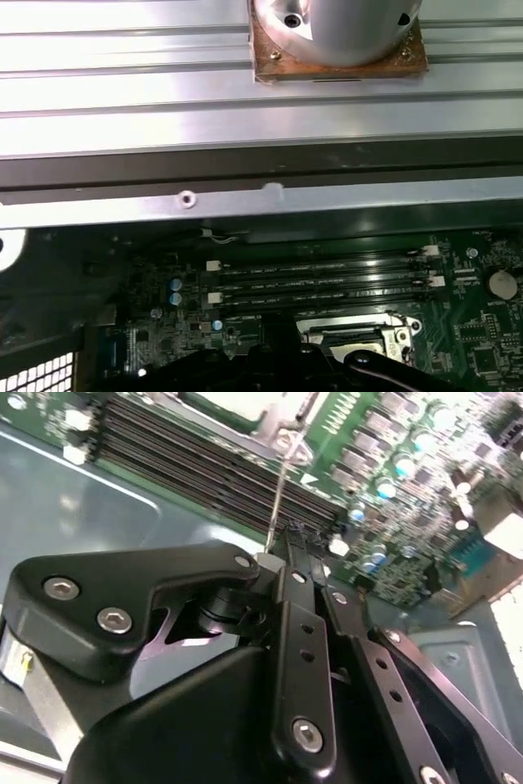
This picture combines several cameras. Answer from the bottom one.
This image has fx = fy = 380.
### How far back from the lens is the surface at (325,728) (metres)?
About 0.065 metres

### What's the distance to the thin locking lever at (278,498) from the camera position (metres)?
About 0.205 metres

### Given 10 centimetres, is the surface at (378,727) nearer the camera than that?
Yes

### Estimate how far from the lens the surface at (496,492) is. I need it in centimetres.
About 18.2 centimetres

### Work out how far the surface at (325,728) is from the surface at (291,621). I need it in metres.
About 0.030 metres

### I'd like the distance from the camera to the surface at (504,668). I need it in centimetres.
About 16.8 centimetres

